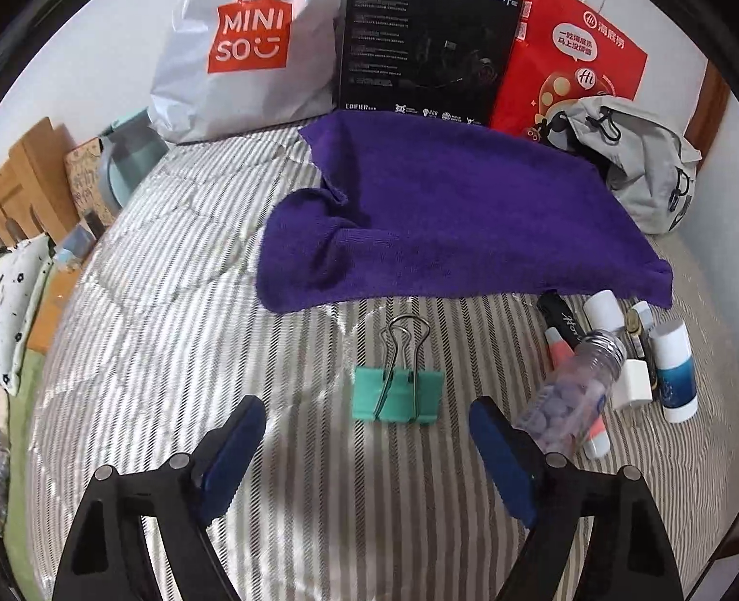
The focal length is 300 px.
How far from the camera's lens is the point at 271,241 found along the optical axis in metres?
0.14

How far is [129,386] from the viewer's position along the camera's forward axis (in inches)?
5.08

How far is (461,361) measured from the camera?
15.8cm

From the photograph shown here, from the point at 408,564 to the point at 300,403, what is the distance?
9.7cm

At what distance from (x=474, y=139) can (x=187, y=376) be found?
0.35 metres

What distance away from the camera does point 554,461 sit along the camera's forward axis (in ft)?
0.21

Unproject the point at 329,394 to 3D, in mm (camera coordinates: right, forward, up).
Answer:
(-20, 142, -47)

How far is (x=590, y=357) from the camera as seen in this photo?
0.12 meters

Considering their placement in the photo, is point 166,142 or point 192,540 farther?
point 166,142

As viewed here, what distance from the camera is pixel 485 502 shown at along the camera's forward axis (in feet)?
0.37

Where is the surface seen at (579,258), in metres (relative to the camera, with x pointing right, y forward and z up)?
(0.145, 0.166, 0.031)

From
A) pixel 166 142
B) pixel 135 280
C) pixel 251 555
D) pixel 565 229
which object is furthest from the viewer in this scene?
pixel 166 142

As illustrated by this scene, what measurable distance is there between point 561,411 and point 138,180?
0.51m

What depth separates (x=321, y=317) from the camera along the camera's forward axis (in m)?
0.17

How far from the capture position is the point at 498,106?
1.042ft

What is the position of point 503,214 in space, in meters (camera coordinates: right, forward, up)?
(0.118, 0.236, 0.077)

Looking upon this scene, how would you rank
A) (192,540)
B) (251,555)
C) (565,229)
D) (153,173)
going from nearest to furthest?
(192,540), (251,555), (565,229), (153,173)

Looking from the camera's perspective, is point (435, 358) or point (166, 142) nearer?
point (435, 358)

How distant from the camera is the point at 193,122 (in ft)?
0.86

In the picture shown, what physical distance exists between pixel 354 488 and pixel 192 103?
394mm

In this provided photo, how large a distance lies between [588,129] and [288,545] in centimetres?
49.2

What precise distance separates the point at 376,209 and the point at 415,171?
2.96 inches
